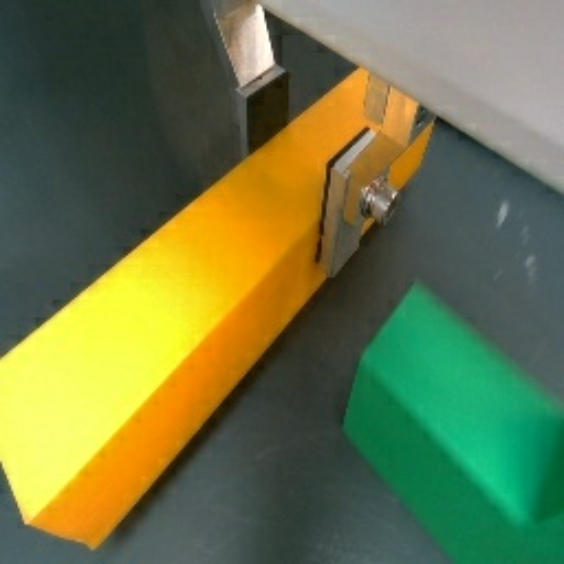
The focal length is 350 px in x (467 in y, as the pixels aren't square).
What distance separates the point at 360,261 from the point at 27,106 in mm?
159

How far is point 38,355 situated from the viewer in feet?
0.306

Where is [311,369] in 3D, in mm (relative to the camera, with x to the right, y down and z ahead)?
(16, 28, 153)

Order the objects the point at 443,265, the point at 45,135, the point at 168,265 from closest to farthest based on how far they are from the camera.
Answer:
the point at 168,265
the point at 45,135
the point at 443,265

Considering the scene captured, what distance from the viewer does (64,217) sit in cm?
14.9

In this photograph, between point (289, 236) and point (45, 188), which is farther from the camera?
point (45, 188)

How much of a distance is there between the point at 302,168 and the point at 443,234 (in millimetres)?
101

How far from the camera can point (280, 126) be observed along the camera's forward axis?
0.144 metres

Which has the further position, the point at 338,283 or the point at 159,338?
the point at 338,283

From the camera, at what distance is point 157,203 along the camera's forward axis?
0.170 m

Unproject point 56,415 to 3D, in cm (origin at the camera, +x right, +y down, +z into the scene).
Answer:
(-5.5, 2.5, 8.6)

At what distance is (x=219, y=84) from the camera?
0.188m

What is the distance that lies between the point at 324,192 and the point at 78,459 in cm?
9.0

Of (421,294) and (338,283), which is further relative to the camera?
(338,283)

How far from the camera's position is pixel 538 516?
80mm

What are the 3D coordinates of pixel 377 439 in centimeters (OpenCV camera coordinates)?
(3.5, 4.0, 11.8)

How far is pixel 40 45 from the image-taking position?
144 mm

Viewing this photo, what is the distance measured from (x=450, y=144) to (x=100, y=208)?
214mm

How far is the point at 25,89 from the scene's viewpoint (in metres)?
0.141

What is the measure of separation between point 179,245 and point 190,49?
0.108 meters

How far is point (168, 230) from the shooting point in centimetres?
11.5

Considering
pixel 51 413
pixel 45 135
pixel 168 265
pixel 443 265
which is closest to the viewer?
pixel 51 413

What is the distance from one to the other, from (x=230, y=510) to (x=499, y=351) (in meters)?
0.128
